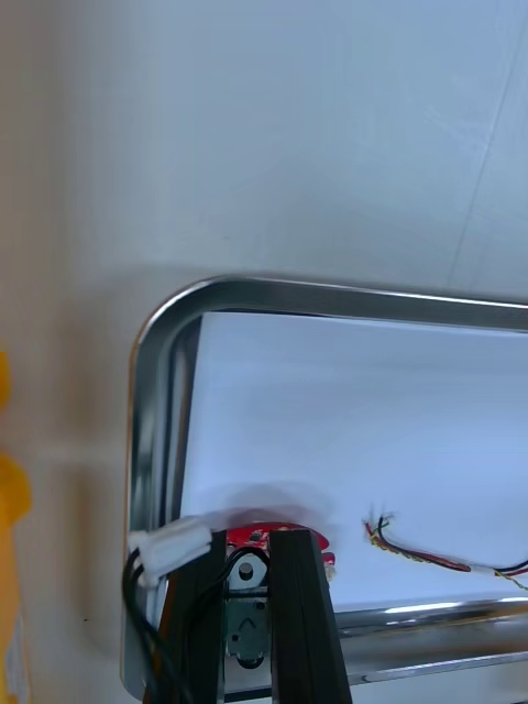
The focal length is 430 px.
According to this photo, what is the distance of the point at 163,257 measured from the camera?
0.18m

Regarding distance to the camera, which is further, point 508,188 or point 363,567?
point 363,567

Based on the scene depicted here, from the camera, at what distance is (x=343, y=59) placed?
0.536 feet

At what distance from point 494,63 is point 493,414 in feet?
0.57

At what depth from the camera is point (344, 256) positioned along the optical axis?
0.633 feet

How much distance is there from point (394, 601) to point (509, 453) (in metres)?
0.13

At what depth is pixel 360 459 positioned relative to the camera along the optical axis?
239 mm

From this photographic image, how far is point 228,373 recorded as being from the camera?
0.665ft

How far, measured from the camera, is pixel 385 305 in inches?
6.79

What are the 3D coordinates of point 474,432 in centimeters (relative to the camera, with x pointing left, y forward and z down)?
(-12.8, 24.9, 5.3)

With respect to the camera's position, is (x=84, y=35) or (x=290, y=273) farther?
(x=290, y=273)

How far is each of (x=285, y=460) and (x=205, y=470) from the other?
0.04 metres

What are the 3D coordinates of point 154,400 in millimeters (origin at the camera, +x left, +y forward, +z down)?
(39, 170, 23)

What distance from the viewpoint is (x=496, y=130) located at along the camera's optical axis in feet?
0.60

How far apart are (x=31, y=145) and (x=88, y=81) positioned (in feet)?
0.10

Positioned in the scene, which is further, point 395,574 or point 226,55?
point 395,574

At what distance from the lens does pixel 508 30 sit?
0.17m
